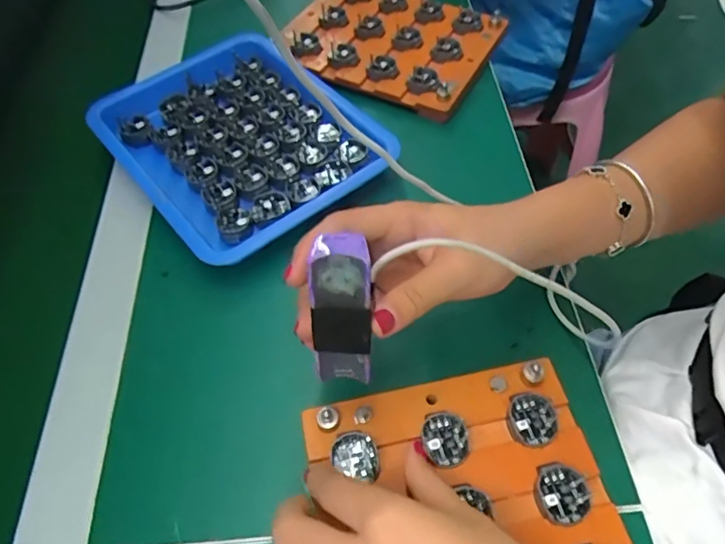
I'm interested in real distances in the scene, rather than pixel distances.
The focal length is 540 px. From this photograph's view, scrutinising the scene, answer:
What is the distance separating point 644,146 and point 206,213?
29.7 centimetres

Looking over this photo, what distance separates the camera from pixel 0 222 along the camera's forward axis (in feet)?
3.502

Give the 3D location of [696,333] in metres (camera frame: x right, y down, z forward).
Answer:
(0.236, 0.044, 0.382)

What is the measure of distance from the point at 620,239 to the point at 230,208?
0.264m

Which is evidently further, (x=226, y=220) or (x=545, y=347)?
(x=226, y=220)

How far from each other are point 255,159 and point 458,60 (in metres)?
0.210

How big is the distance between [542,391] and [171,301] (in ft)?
0.799

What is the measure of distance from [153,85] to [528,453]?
0.401m

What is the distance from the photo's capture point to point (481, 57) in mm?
493

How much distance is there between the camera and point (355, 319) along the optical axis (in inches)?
10.02

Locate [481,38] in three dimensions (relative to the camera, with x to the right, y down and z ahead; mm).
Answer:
(112, -219, 509)

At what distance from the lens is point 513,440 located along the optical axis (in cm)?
29.7

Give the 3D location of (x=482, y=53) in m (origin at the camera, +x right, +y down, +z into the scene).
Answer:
(0.110, -0.200, 0.495)

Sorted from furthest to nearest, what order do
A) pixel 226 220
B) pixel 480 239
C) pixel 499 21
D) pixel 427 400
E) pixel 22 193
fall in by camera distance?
pixel 22 193 → pixel 499 21 → pixel 226 220 → pixel 427 400 → pixel 480 239

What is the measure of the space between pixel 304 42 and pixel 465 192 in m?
0.202

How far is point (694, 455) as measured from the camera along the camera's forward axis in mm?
313

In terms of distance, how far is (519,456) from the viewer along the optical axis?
291 mm

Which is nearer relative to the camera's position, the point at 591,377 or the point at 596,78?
the point at 591,377

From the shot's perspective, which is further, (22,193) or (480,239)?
(22,193)

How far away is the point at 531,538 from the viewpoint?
0.880 ft

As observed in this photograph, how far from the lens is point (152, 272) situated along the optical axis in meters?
0.378

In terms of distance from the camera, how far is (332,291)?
240 millimetres

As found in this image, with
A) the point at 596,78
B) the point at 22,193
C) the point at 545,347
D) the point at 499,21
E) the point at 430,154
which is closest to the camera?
the point at 545,347
